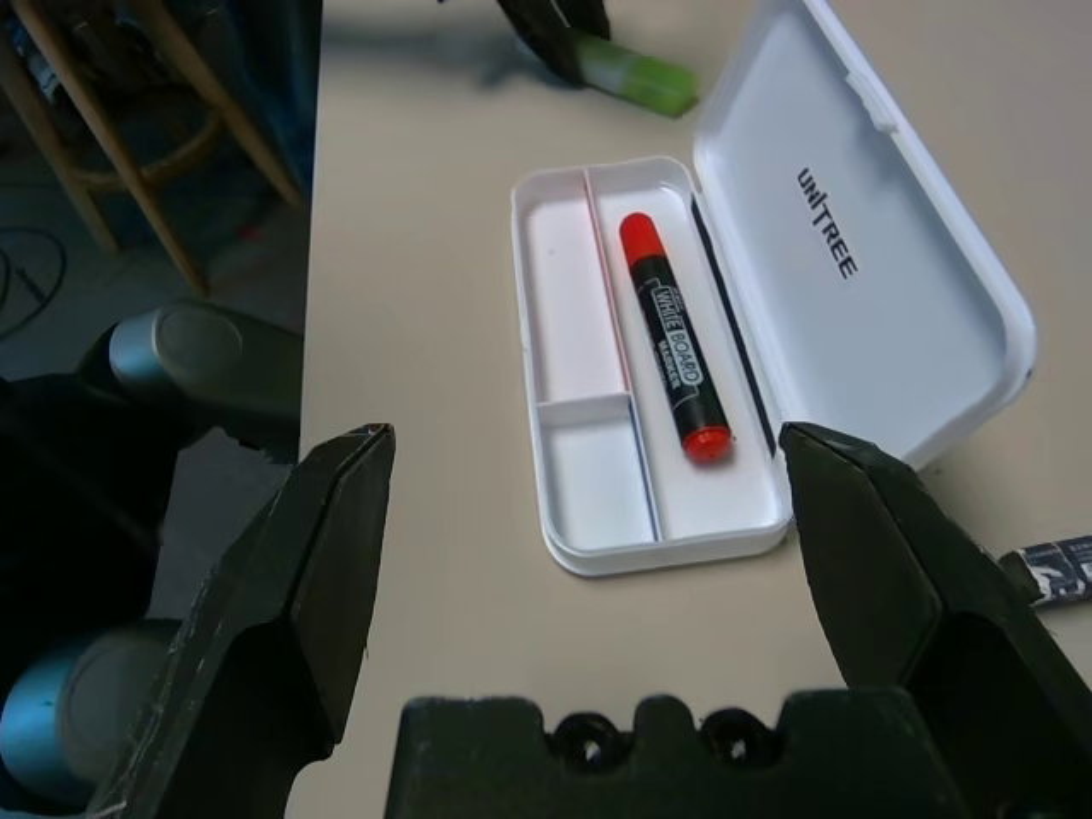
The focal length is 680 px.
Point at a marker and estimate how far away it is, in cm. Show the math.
Pixel: (691, 393)
Edges: (652, 345), (691, 331)
Size in the image = sqrt((691 - 652)^2 + (345 - 331)^2) = 41 px
Physical size: about 1.6 cm
Depth = focal length * physical size / size in the image = 680 * 1.6 / 41 = 26.5 cm
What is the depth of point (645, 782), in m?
0.06
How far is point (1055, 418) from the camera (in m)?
0.24
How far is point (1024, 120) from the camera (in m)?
0.34
